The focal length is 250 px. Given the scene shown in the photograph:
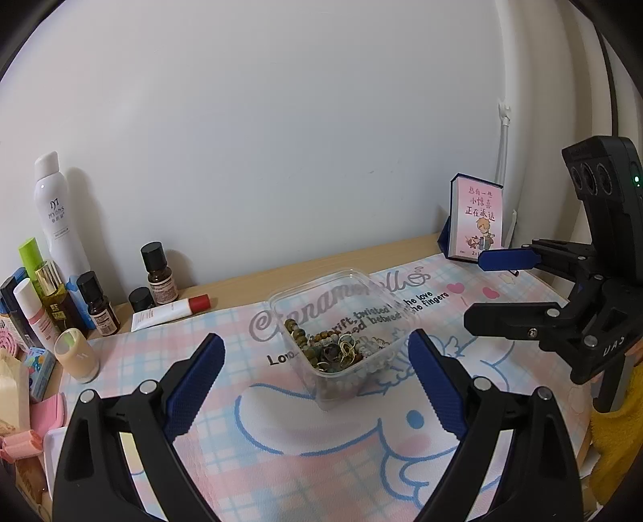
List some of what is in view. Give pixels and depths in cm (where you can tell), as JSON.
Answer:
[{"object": "pink card box", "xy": [476, 219], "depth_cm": 37.1}, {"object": "clear plastic box", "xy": [342, 321]}, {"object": "small beige jar", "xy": [76, 355]}]

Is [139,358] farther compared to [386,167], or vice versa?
[386,167]

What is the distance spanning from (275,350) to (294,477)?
0.130 m

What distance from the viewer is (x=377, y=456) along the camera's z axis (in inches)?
5.76

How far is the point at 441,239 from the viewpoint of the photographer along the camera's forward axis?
45.9cm

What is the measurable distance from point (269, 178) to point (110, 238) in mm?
247

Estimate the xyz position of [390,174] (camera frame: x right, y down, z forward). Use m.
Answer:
(0.131, -0.174, 0.415)

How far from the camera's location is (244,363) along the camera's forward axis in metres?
0.221

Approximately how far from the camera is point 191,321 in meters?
0.264

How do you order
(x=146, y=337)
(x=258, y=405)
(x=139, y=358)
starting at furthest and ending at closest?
(x=146, y=337) > (x=139, y=358) > (x=258, y=405)

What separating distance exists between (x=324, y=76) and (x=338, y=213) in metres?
0.228

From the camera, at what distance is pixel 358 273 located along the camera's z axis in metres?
0.366

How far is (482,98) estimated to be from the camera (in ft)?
1.391

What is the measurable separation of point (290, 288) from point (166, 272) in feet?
0.563

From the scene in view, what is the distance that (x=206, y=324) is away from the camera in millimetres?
261

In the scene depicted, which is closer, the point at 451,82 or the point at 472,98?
the point at 451,82

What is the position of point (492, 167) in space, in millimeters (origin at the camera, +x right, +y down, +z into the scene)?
(518, -306, 554)

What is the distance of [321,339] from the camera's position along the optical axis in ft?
0.771
